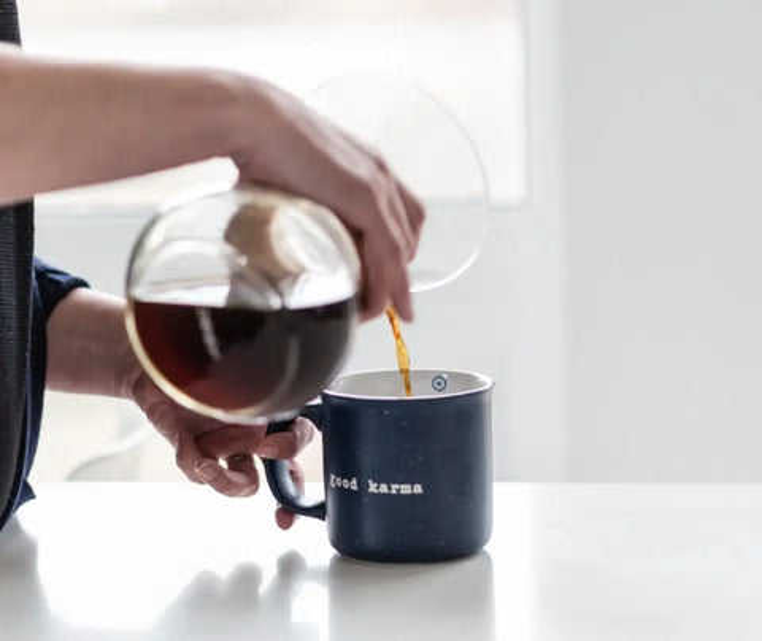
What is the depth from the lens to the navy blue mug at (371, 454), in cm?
110.0
